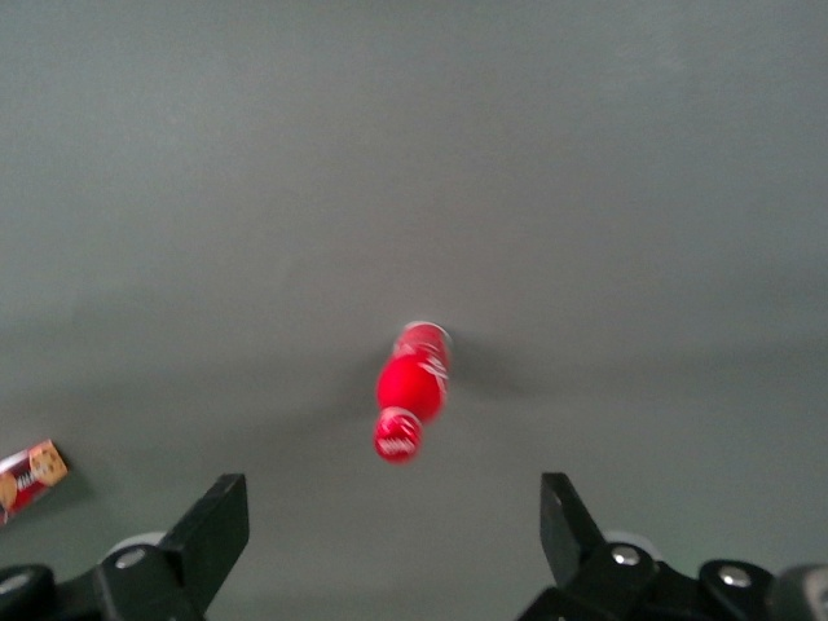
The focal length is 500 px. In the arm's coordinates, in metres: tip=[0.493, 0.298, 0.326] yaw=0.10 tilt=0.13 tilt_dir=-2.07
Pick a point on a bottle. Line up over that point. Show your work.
Bottle: pixel (412, 392)
Going straight down, the gripper lands at: (437, 283)
Offset right in the picture ~ -0.010 m
Offset up in the picture ~ -0.044 m
Picture right, in the arm's axes = (cos(yaw), sin(yaw)) = (cos(0.10), sin(0.10)) = (0.995, 0.100)
Picture up, in the arm's axes = (-sin(yaw), cos(yaw)) = (-0.100, 0.995)
Move = offset right * picture right + offset up * picture up = -0.010 * (0.995, 0.100) + (-0.044) * (-0.100, 0.995) = (-0.006, -0.045) m
New position = tip + move = (0.493, 0.298) + (-0.006, -0.045) = (0.487, 0.253) m
Distance to move = sqrt((-0.006)**2 + (-0.045)**2) = 0.045 m
Already lined up (within 0.02 m)? 0.045 >= 0.02, so no
